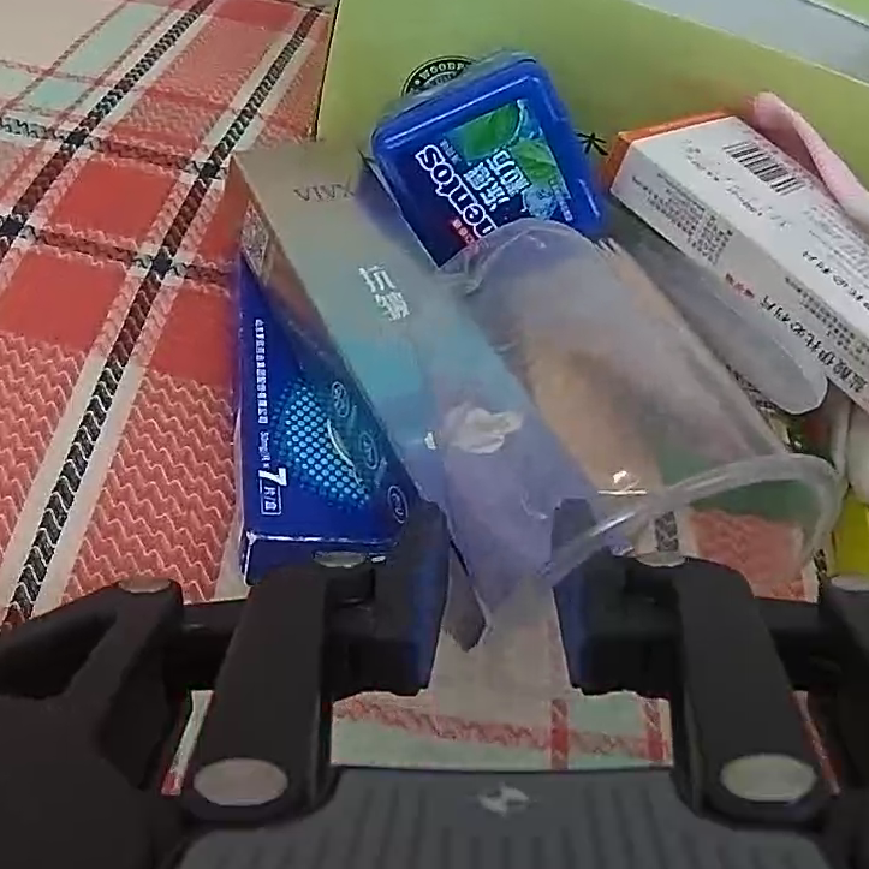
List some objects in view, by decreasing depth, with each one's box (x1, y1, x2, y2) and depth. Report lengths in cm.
blue plastic container: [370, 53, 603, 264], 24.1 cm
dark blue box: [237, 263, 418, 584], 19.6 cm

